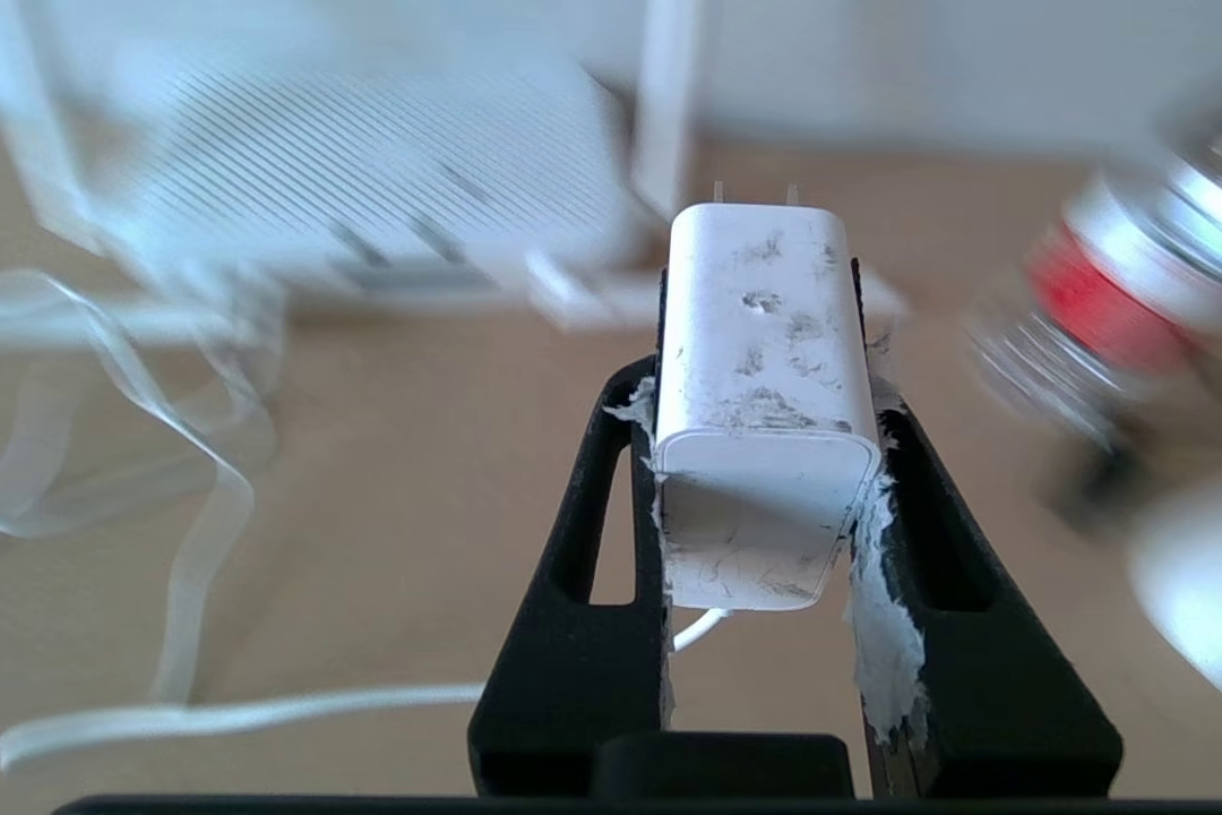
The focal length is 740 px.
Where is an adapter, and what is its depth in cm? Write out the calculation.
Position in the image: (757, 341)
Opposite edges: (657, 406), (872, 406)
Span in the image = 872 - 657 = 215 px
Real span: about 2.8 cm
Distance = focal length * real span / span in the image = 740 * 2.8 / 215 = 9.6 cm
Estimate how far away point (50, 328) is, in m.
0.315
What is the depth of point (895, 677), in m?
0.080
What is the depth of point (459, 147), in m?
0.359
